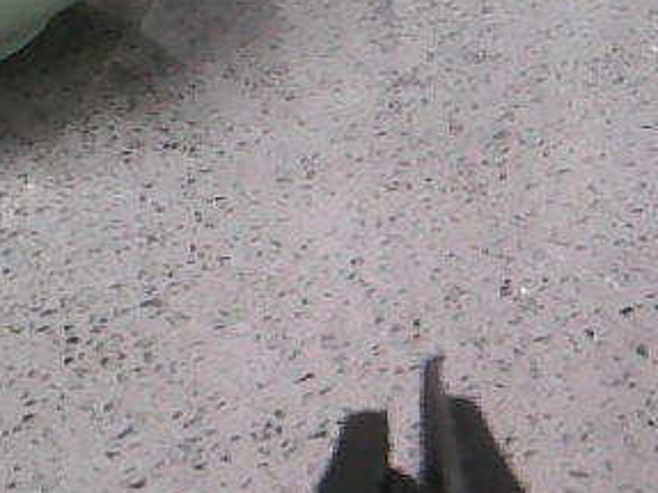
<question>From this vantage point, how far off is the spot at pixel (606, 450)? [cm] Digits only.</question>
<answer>18.5</answer>
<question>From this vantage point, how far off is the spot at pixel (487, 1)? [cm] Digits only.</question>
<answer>32.5</answer>
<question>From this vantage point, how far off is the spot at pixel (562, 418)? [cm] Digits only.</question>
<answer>19.2</answer>
